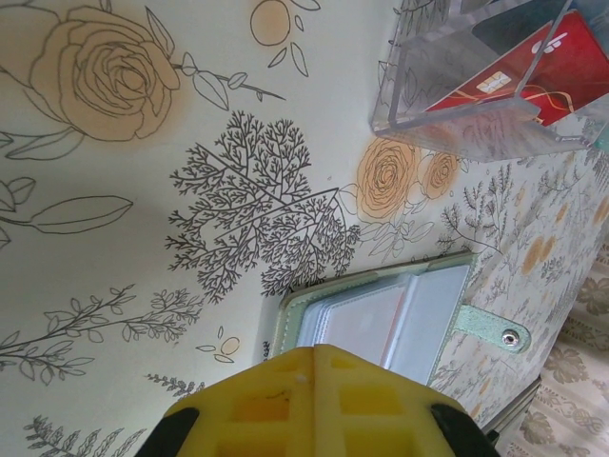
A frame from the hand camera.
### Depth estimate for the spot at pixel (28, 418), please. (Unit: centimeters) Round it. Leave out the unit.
9

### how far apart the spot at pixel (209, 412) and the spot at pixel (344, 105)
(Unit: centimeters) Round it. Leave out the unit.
10

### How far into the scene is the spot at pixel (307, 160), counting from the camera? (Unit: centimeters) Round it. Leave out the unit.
12

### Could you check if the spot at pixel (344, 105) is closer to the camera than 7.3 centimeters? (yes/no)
no

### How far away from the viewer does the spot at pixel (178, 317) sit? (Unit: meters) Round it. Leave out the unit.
0.11

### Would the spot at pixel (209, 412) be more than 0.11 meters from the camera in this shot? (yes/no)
no

